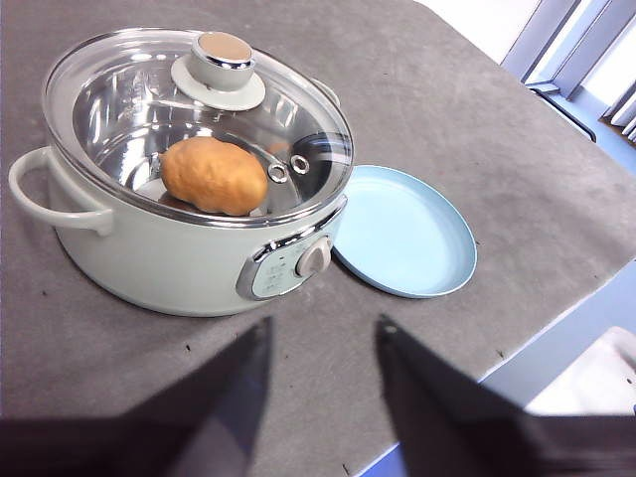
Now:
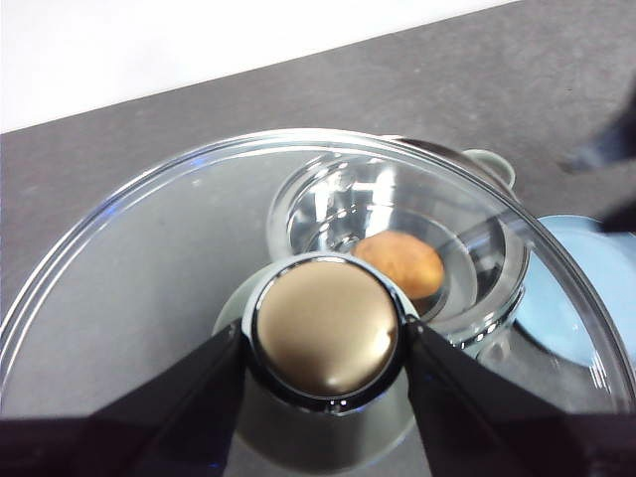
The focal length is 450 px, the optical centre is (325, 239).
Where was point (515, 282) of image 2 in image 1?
[336, 183]
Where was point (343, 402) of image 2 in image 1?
moved
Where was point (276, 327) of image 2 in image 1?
moved
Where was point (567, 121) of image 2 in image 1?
[382, 98]
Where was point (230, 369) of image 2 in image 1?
on the gripper
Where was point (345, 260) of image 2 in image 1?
moved
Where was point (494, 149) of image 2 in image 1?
hidden
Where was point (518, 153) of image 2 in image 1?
hidden
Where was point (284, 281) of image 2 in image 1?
moved
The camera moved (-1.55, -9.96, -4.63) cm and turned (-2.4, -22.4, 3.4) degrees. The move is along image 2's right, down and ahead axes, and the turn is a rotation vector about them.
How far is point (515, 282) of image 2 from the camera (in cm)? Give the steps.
Same point in image 1: (336, 183)
Lens distortion: small
Without the rotation = (336, 183) rotated by (2.4, 22.4, -3.4) degrees = (520, 151)
Parallax in y = 151 − 282 = -131 px
Pixels from centre = 151 − 239 = -88 px
Depth = (focal length × move down − pixels from centre × move ahead) ÷ parallax = (450 × (-9.96) − (-88) × (-4.63)) ÷ (-131) = (-4482 − 407.44) ÷ (-131) = -4889.44 ÷ (-131) = 37.3 cm
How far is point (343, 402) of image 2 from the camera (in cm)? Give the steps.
Same point in image 1: it moved, so can't triangulate
Depth by eye ≈ 10.4 cm
